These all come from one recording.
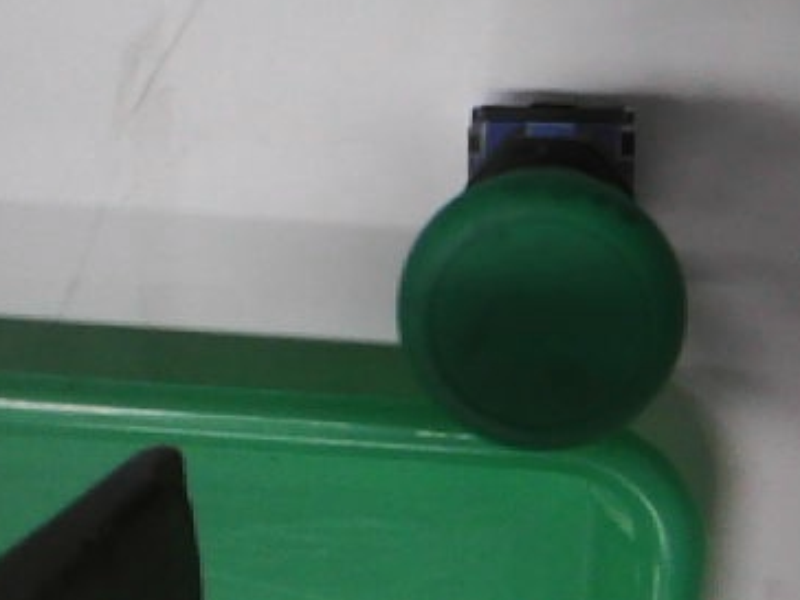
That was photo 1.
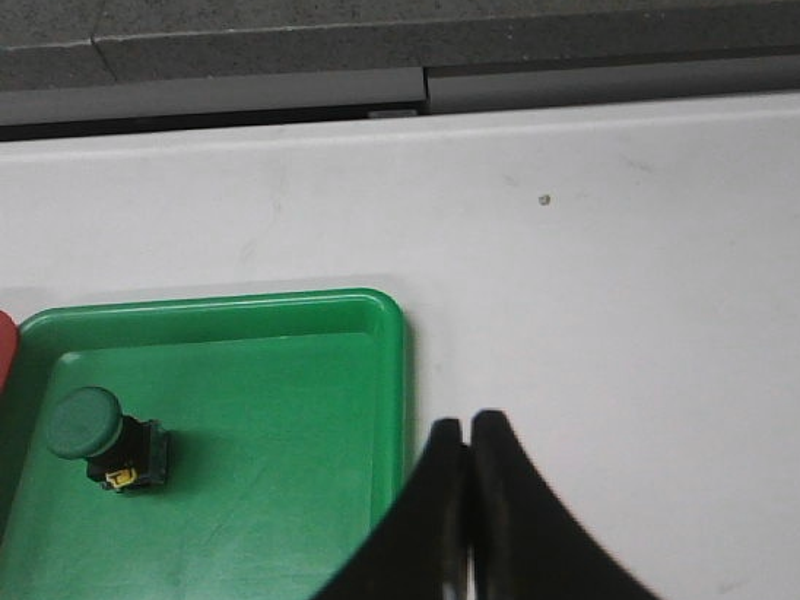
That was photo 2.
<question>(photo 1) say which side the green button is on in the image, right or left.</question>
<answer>right</answer>
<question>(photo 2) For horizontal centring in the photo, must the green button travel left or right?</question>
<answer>right</answer>
